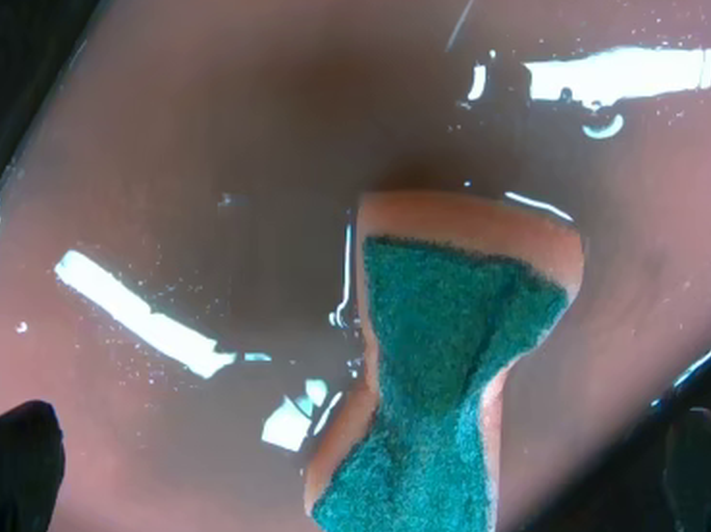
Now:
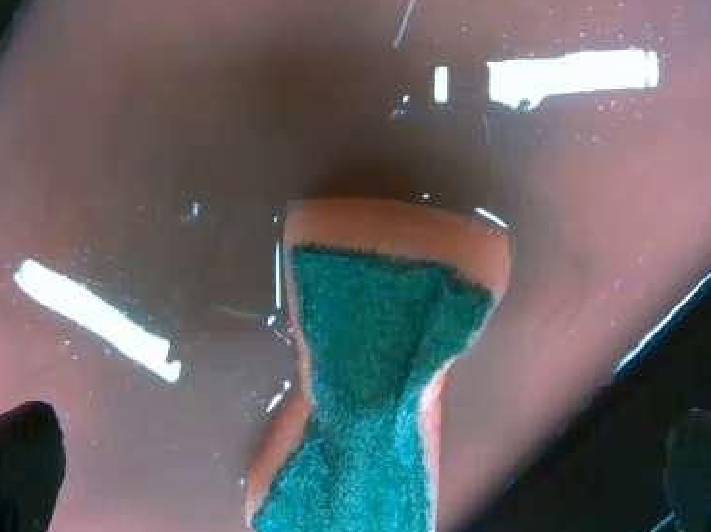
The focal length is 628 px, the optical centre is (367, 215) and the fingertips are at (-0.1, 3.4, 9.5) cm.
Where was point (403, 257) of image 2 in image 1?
[478, 251]
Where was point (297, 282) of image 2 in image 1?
[369, 274]
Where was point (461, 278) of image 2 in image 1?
[536, 275]
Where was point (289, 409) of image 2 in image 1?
[355, 401]
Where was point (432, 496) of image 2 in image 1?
[492, 494]
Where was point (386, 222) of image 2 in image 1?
[460, 216]
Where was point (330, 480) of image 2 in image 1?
[394, 474]
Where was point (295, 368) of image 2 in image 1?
[362, 360]
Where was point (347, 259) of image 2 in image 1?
[422, 252]
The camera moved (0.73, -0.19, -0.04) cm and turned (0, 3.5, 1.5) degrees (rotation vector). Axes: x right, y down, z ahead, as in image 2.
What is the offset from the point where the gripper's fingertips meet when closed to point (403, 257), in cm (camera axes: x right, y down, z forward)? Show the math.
In image 1: (478, 251)
Lens distortion: small
Corrected for the turn = (478, 251) rotated by (0, -3.5, -1.5) degrees = (440, 248)
Disparity in x = 440 - 403 = 37 px
Pixels from centre = 440 - 367 = 73 px
Depth = (focal length · move right - pixels from centre · move ahead) / disparity = (628 · 0.73 - 73 · (-0.04)) / 37 = (458.44 - (-2.92)) / 37 = 461.36 / 37 = 12.5 cm
Right of the camera = (x - centre x) · depth / focal length = (403 - 367) · 12.5 / 628 = 0.7 cm
Down from the camera = (y - centre y) · depth / focal length = (257 - 215) · 12.5 / 628 = 0.8 cm
From the fingertips = (right, down, depth) - fingertips = (0.7, 0.8, 12.5) - (-0.1, 3.4, 9.5) = (0.8, -2.6, 3.0) cm
Between the fingers? no
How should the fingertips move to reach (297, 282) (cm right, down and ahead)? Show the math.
In image 1: (369, 274)
Lens distortion: small
Corrected for the turn = (369, 274) rotated by (0, -3.5, -1.5) degrees = (332, 275)
Disparity in x = 332 - 297 = 35 px
Pixels from centre = 332 - 367 = -35 px
Depth = (focal length · move right - pixels from centre · move ahead) / disparity = (628 · 0.73 - (-35) · (-0.04)) / 35 = (458.44 - 1.4) / 35 = 457.04 / 35 = 13.1 cm
Right of the camera = (x - centre x) · depth / focal length = (297 - 367) · 13.1 / 628 = -1.5 cm
Down from the camera = (y - centre y) · depth / focal length = (282 - 215) · 13.1 / 628 = 1.4 cm
From the fingertips = (right, down, depth) - fingertips = (-1.5, 1.4, 13.1) - (-0.1, 3.4, 9.5) = (-1.4, -2.0, 3.6) cm
Between the fingers? no
